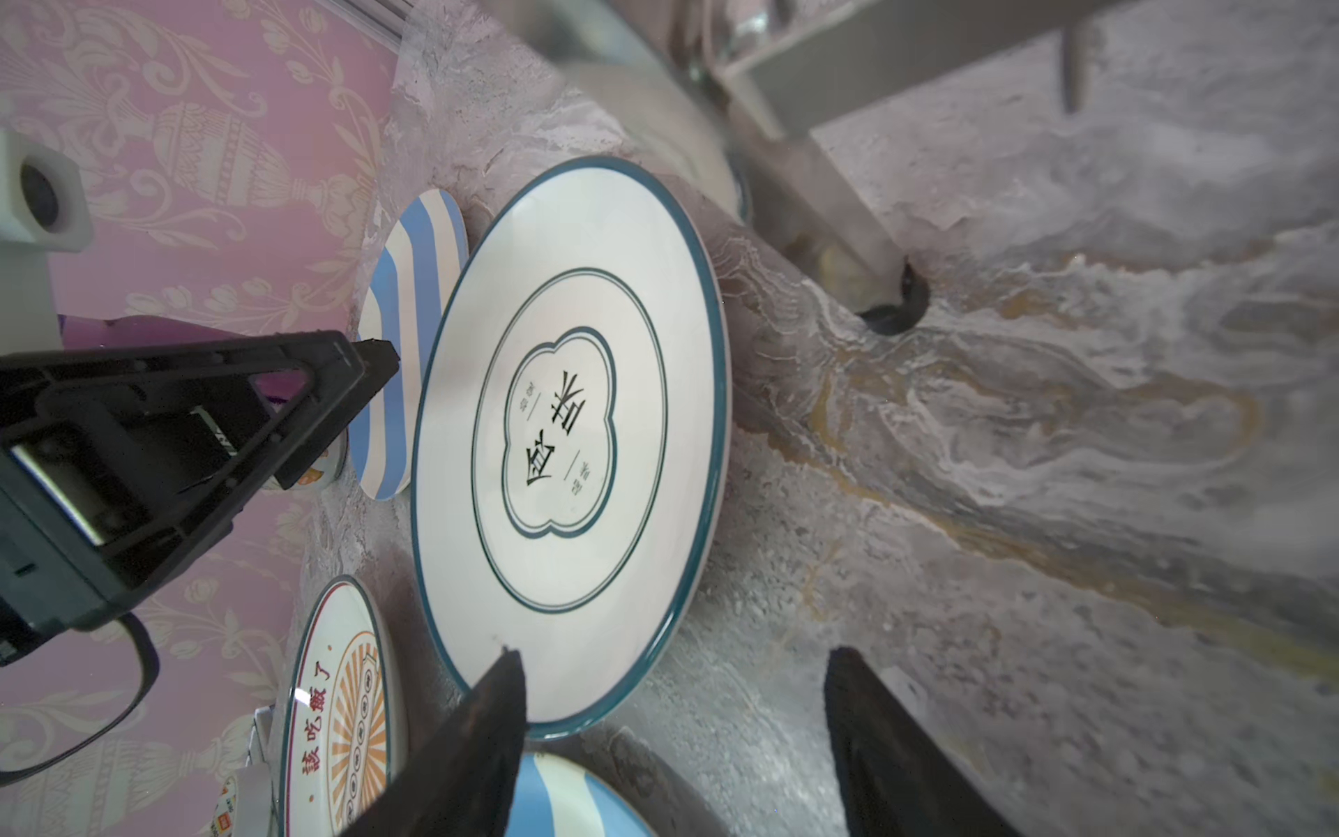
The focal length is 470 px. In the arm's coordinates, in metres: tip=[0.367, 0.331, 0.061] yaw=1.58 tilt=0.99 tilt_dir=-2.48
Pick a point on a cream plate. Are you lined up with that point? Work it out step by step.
Cream plate: at (574, 411)
Where the gripper would land if lowered straight down: (780, 641)
Offset right in the image ≈ -0.087 m
Offset up in the image ≈ 0.074 m
Image right, in the arm's axes = (cos(yaw), sin(yaw)) = (cos(1.58), sin(1.58)) = (-0.009, 1.000)
Image up, in the arm's axes = (-sin(yaw), cos(yaw)) = (-1.000, -0.009)
Move = offset right · image right + offset up · image up = -0.087 · (-0.009, 1.000) + 0.074 · (-1.000, -0.009) = (-0.073, -0.088) m
Goal = tip + move = (0.367, 0.331) + (-0.073, -0.088) = (0.294, 0.243) m
Distance to move = √((-0.073)² + (-0.088)²) = 0.114 m
Lined up (within 0.02 m)? 0.114 ≥ 0.02, so no
